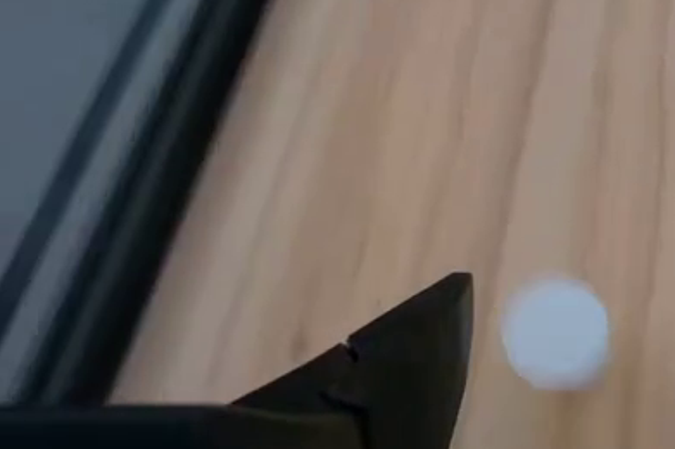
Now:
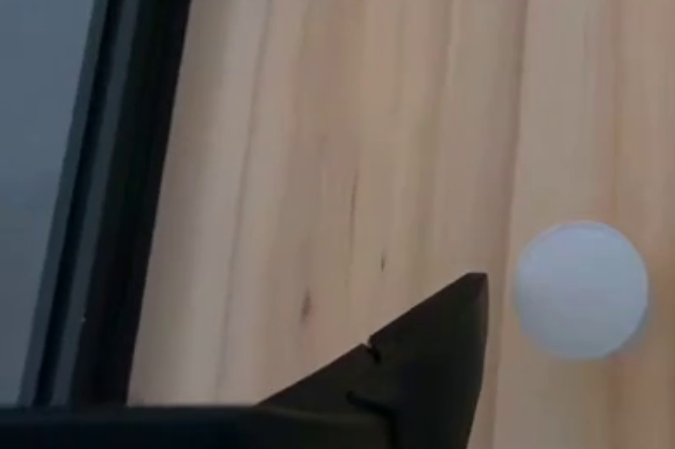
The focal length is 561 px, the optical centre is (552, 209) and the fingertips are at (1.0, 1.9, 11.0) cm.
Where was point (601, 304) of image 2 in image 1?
[573, 339]
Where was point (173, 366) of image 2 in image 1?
[162, 376]
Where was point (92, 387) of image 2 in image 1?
[81, 389]
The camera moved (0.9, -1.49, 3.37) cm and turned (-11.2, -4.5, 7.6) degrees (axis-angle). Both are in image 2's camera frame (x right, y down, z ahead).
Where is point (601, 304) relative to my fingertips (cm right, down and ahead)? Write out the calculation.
In image 1: (573, 339)
Lens distortion: small
Without the rotation = (573, 339) rotated by (11.2, 4.5, -7.6) degrees = (626, 221)
Parallax in y = 221 − 304 = -83 px
Pixels from centre = 221 − 209 = 12 px
Depth = (focal length × move down − pixels from centre × move ahead) ÷ parallax = (561 × (-1.49) − 12 × 3.37) ÷ (-83) = (-835.89 − 40.44) ÷ (-83) = -876.33 ÷ (-83) = 10.6 cm
Right of the camera = (x − centre x) × depth ÷ focal length = (601 − 552) × 10.6 ÷ 561 = 0.9 cm
Down from the camera = (y − centre y) × depth ÷ focal length = (304 − 209) × 10.6 ÷ 561 = 1.8 cm
Offset = (right, down, depth) − fingertips = (0.9, 1.8, 10.6) − (1.0, 1.9, 11.0) = (-0.1, -0.1, -0.4) cm
Between the fingers? yes
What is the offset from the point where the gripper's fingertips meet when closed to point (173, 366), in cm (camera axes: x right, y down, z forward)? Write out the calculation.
In image 1: (162, 376)
Lens distortion: small
Without the rotation = (162, 376) rotated by (11.2, 4.5, -7.6) degrees = (255, 299)
Parallax in x = 255 − 173 = 82 px
Pixels from centre = 255 − 552 = -297 px
Depth = (focal length × move right − pixels from centre × move ahead) ÷ parallax = (561 × 0.9 − (-297) × 3.37) ÷ 82 = (504.9 − (-1000.89)) ÷ 82 = 1505.79 ÷ 82 = 18.4 cm
Right of the camera ≈ -12.6 cm
Down from the camera ≈ 5.2 cm
Offset = (right, down, depth) − fingertips = (-12.6, 5.2, 18.4) − (1.0, 1.9, 11.0) = (-13.6, 3.3, 7.4) cm
Between the fingers? no
